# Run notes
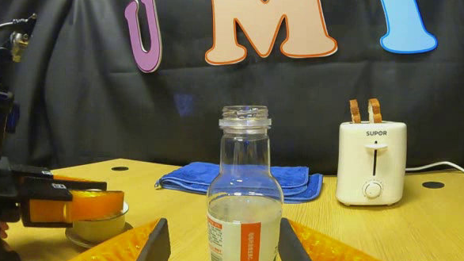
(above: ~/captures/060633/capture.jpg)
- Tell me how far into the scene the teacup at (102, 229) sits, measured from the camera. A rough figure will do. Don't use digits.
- Twenty-five centimetres.
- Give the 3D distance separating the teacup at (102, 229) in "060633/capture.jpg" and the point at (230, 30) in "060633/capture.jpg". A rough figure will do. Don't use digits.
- Sixty-two centimetres.
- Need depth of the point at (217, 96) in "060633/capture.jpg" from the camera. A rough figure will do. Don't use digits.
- Seventy centimetres.
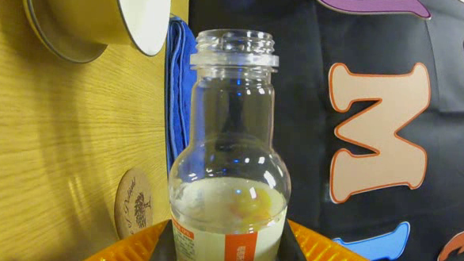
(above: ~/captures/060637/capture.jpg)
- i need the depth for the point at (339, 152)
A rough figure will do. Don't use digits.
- Fifty-five centimetres.
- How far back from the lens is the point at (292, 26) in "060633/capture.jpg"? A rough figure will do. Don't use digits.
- Fifty-nine centimetres.
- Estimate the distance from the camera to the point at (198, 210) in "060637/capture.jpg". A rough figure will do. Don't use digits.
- Ten centimetres.
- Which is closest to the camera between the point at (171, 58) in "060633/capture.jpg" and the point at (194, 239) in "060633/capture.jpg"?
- The point at (194, 239) in "060633/capture.jpg".
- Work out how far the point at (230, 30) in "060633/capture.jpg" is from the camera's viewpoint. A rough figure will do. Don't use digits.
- Sixty-six centimetres.
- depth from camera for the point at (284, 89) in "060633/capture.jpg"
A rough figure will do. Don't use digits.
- Sixty-two centimetres.
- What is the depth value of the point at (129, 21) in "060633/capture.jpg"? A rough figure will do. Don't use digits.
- Seventy-seven centimetres.
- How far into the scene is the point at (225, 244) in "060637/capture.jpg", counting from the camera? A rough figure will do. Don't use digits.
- Ten centimetres.
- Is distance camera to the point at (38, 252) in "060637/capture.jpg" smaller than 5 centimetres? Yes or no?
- No.
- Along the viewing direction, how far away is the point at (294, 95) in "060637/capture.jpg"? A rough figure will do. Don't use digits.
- Fifty-six centimetres.
